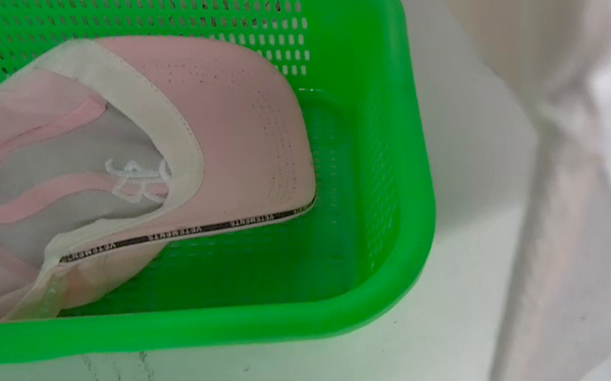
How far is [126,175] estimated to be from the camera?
1.220ft

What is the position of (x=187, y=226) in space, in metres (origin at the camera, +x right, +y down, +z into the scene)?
(-0.061, 0.020, 0.292)

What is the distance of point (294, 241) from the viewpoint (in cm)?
34.9

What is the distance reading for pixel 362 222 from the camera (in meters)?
0.344

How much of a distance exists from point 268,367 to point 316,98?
0.680ft

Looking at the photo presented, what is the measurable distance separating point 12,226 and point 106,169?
61mm

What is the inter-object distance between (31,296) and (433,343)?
221mm

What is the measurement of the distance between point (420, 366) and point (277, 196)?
14.1 centimetres

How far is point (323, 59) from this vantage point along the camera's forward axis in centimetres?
40.4

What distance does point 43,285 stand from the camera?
285 mm

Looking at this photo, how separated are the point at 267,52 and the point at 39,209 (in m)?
0.184

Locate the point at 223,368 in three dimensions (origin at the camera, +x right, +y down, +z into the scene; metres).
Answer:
(-0.046, 0.102, 0.310)

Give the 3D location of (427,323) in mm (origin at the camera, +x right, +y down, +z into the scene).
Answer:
(80, 82, 310)

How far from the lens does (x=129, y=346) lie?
0.226m

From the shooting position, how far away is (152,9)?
395 mm

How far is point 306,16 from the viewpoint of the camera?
0.388 m

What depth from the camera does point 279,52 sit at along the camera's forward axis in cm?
40.8
